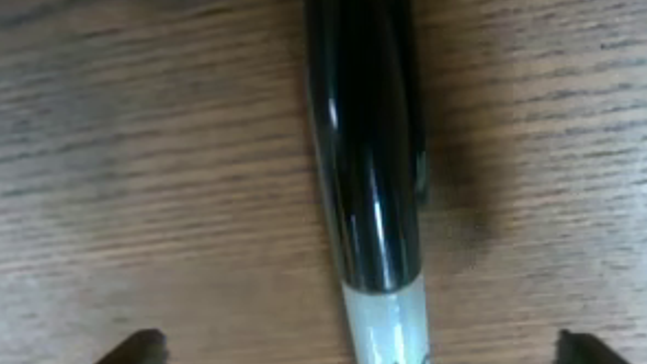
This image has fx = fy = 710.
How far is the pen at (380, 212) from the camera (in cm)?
9.8
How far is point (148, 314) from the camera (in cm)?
12.6
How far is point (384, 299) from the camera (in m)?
0.10
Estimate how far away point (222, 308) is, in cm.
12.3
